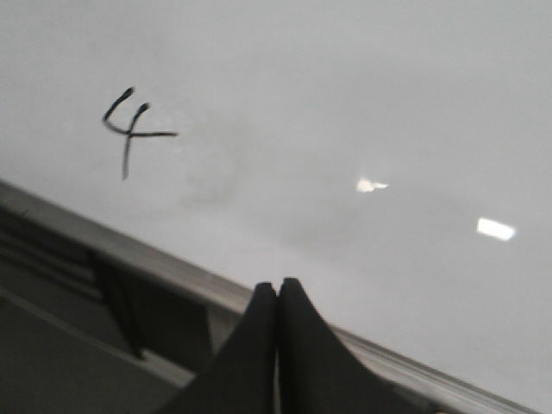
Question: The spot at pixel x=353, y=92: less than 0.2 m from camera? Answer yes or no.
Answer: no

Question: The spot at pixel x=268, y=205: less than 0.2 m from camera? Answer yes or no.
Answer: no

Question: The spot at pixel x=244, y=52: less than 0.41 m from camera? Answer yes or no.
Answer: yes

Question: The spot at pixel x=263, y=208: less than 0.2 m from camera? Answer yes or no.
Answer: no

Question: The spot at pixel x=435, y=241: less than 0.42 m from camera? Answer yes or no.
Answer: yes

